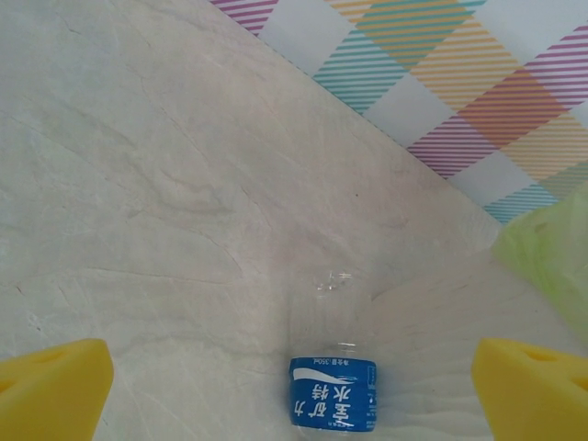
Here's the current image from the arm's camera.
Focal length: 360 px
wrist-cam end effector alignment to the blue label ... 1.2 inches right, then 5.6 inches down.
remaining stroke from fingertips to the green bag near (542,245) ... 4.2 inches.
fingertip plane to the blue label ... 4.2 inches.
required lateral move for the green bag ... Right.
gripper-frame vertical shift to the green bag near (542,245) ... 1.1 inches down.
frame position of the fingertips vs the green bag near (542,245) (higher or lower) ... Lower.
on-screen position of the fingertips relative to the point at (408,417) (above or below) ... Above.
